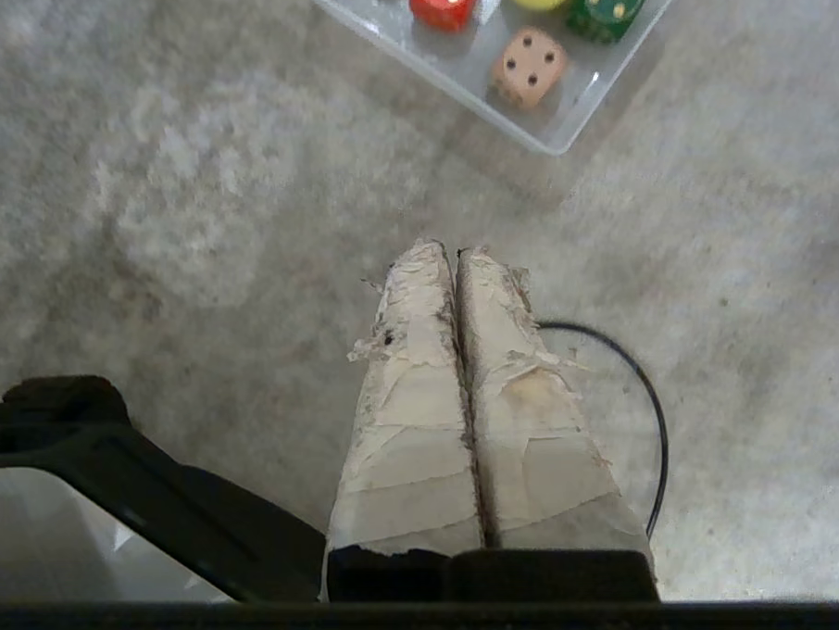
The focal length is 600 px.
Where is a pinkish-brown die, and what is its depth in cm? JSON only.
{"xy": [532, 64], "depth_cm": 46.4}
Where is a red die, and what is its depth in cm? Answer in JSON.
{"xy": [437, 6], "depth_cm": 46.5}
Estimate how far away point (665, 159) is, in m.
0.516
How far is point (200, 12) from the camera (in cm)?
52.6
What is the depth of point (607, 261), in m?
0.528
